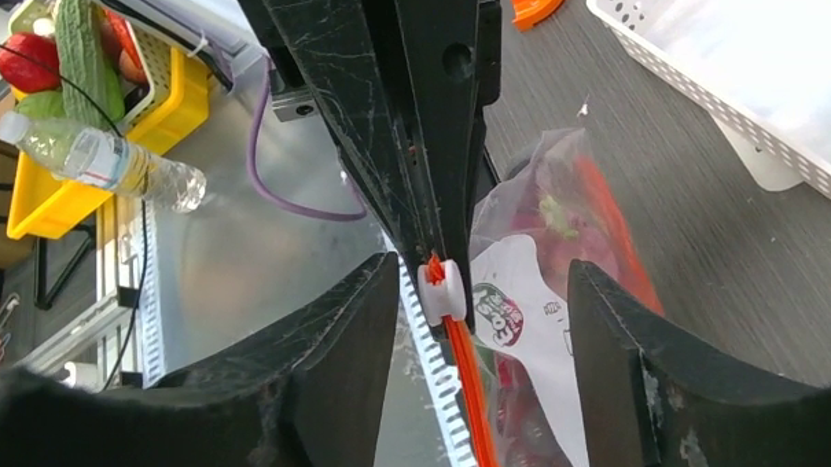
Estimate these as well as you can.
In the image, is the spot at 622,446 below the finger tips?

Yes

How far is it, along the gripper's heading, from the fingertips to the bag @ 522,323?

1.4 centimeters

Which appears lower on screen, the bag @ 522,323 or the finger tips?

The bag @ 522,323

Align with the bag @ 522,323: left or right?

Right

